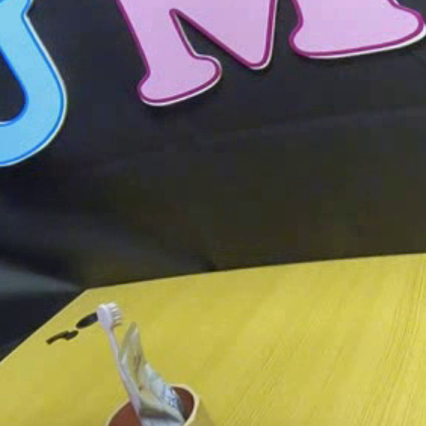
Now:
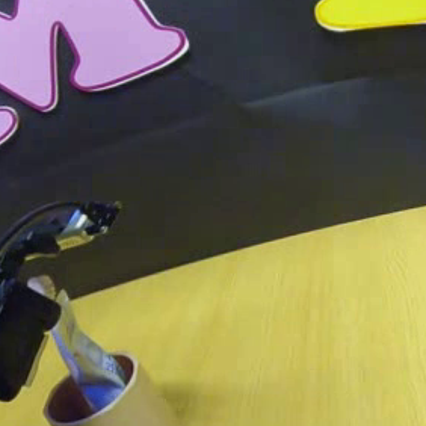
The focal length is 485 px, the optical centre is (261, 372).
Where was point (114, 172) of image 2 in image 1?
[315, 147]
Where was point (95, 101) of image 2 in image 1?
[312, 69]
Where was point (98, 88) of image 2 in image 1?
[320, 56]
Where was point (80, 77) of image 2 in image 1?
[301, 41]
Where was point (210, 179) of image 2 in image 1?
[421, 174]
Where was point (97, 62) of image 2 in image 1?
[322, 28]
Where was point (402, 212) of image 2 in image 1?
out of view
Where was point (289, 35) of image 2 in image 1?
out of view
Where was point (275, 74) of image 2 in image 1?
out of view
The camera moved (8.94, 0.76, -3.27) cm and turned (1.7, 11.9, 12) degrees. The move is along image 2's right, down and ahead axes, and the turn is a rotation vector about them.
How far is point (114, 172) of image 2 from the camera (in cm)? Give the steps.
In image 1: (315, 147)
Lens distortion: too large to triangulate
Depth ≈ 57.6 cm
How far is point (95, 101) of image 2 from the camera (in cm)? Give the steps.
In image 1: (312, 69)
Lens distortion: too large to triangulate
Depth ≈ 49.1 cm
